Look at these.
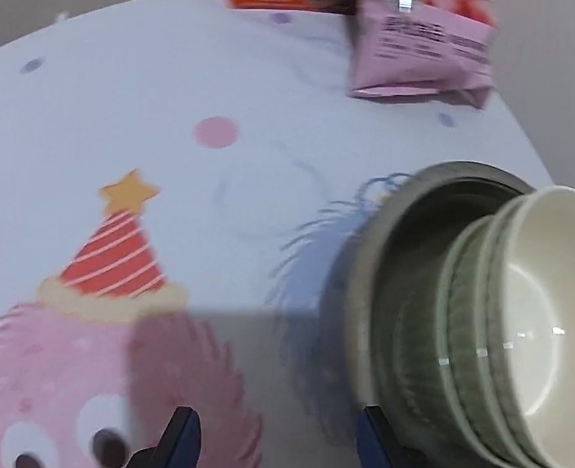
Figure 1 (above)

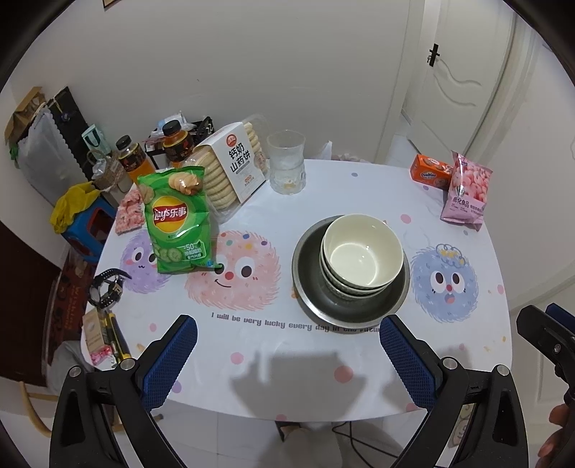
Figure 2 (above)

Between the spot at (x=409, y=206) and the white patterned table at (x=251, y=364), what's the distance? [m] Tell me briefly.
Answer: Just about 0.448 m.
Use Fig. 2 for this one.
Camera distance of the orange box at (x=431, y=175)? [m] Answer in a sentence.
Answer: Its depth is about 0.438 m.
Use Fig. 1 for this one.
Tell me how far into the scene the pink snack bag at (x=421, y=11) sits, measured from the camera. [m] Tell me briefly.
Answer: Somewhere near 0.218 m.
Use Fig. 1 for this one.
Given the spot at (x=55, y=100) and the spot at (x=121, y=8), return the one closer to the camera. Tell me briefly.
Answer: The spot at (x=55, y=100).
